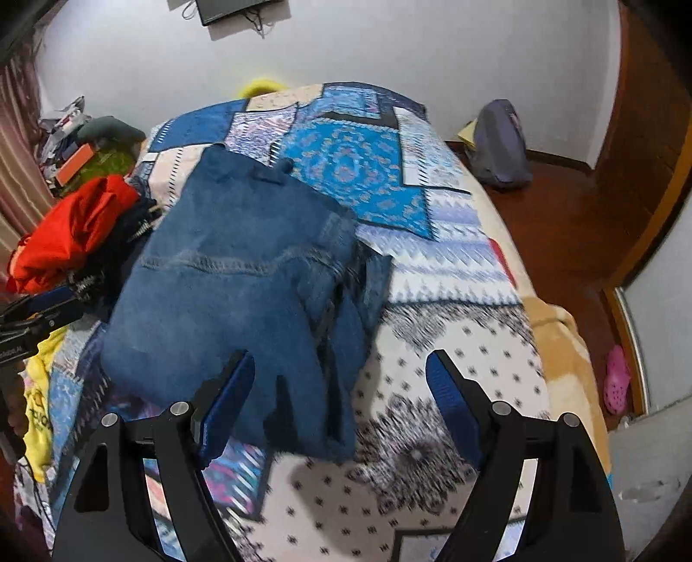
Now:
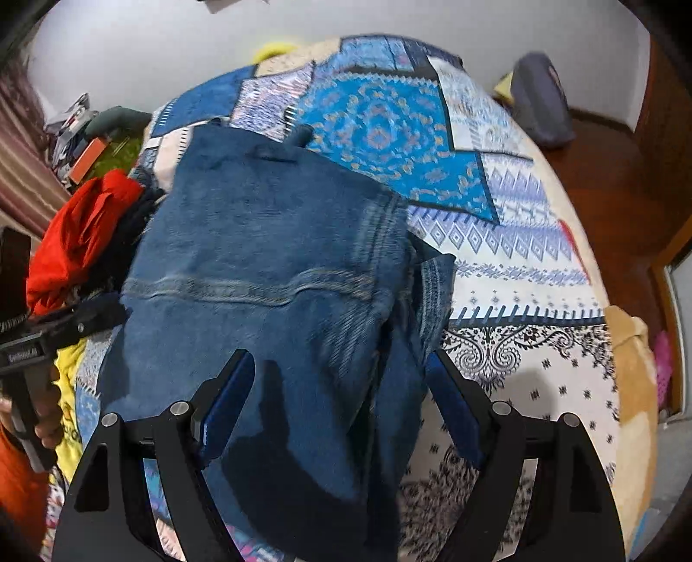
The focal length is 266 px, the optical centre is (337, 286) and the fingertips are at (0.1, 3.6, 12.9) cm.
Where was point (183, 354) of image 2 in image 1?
[190, 306]
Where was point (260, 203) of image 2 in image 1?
[255, 208]
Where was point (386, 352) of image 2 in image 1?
[339, 304]
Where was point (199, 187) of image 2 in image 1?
[208, 193]
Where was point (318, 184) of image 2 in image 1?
[297, 199]
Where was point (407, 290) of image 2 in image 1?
[355, 269]
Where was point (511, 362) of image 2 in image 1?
[438, 330]
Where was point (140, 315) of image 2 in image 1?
[152, 282]
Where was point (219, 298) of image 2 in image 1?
[221, 269]
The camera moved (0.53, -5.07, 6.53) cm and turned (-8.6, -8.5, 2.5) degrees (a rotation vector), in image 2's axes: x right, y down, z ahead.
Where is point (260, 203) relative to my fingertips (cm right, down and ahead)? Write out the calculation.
In image 1: (255, 208)
Lens distortion: small
Corrected for the turn = (255, 208) rotated by (8.6, 8.5, -2.5) degrees = (289, 169)
Parallax in y = 169 - 203 = -34 px
Pixels from centre = 169 - 286 = -117 px
Depth = (focal length * move down - pixels from centre * move ahead) / parallax = (266 * (-5.07) - (-117) * 6.53) / (-34) = (-1348.62 - (-764.01)) / (-34) = -584.61 / (-34) = 17.2 cm
Right of the camera ≈ -5.3 cm
Down from the camera ≈ -5.7 cm
Offset = (right, down, depth) - fingertips = (-5.3, -5.7, 17.2) - (0.1, 3.6, 12.9) = (-5.4, -9.3, 4.3) cm
Between the fingers? no
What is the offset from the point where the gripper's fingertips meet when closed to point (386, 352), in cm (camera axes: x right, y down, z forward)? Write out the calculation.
In image 1: (339, 304)
Lens distortion: small
Corrected for the turn = (339, 304) rotated by (8.6, 8.5, -2.5) degrees = (379, 263)
Parallax in y = 263 - 352 = -89 px
Pixels from centre = 263 - 286 = -23 px
Depth = (focal length * move down - pixels from centre * move ahead) / parallax = (266 * (-5.07) - (-23) * 6.53) / (-89) = (-1348.62 - (-150.19)) / (-89) = -1198.43 / (-89) = 13.5 cm
Right of the camera ≈ 2.6 cm
Down from the camera ≈ 3.5 cm
Offset = (right, down, depth) - fingertips = (2.6, 3.5, 13.5) - (0.1, 3.6, 12.9) = (2.5, -0.1, 0.6) cm
Between the fingers? maybe
